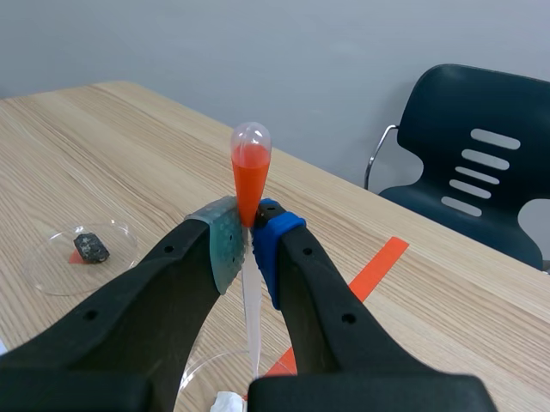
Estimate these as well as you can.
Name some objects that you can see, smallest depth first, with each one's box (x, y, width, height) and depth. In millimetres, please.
- clear petri dish: [177, 349, 113, 63]; 229 mm
- clear petri dish: [23, 220, 115, 75]; 294 mm
- black rock: [74, 233, 36, 31]; 294 mm
- red tape strip: [265, 237, 144, 139]; 318 mm
- dark plastic chair: [365, 64, 185, 206]; 818 mm

